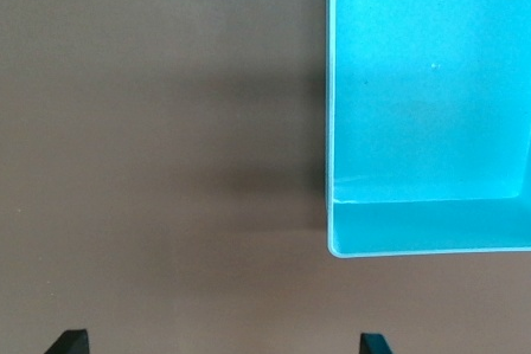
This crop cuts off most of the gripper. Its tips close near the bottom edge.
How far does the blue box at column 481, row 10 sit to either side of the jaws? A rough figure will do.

Right: 23 cm.

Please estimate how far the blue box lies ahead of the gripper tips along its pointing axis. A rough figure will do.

30 cm.

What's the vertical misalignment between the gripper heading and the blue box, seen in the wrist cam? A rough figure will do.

Up: 19 cm.

